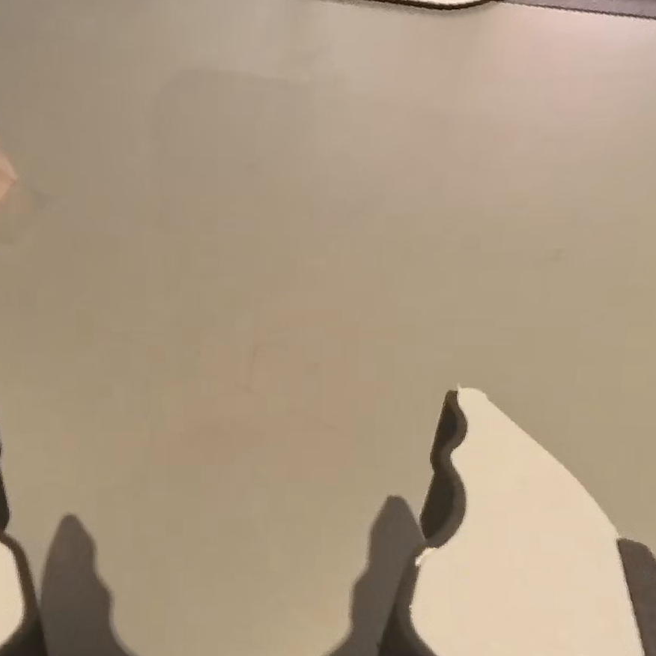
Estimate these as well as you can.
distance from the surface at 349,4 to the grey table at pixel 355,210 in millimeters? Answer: approx. 174 mm
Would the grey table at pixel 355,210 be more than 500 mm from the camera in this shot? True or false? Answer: false
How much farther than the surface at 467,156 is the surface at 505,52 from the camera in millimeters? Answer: approx. 47 mm
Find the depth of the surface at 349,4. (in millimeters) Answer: approx. 395 mm
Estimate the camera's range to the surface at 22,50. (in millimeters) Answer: approx. 409 mm
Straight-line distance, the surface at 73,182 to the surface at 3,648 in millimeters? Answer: approx. 300 mm
